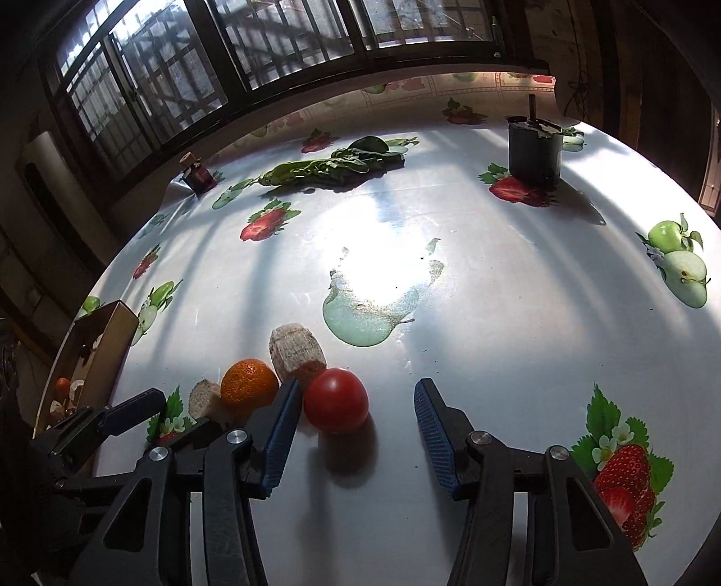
need width of the red tomato at pixel (336, 399)
[centimetres] Digits only.
2.9

Distance of the orange fruit at pixel (248, 385) from the lens in centimetres? Digits only.
12.8

Report the depth value at the red tomato at pixel (336, 399). [centimetres] Digits only.
11.4

